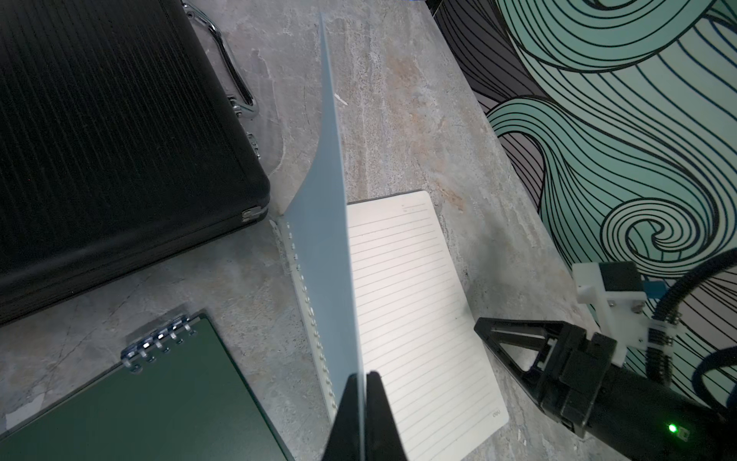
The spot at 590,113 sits 375 mm from the camera.
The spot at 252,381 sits 210 mm from the camera.
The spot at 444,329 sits 286 mm from the camera.
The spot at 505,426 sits 284 mm from the camera.
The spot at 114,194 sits 157 mm from the camera.
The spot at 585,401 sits 187 mm from the camera.
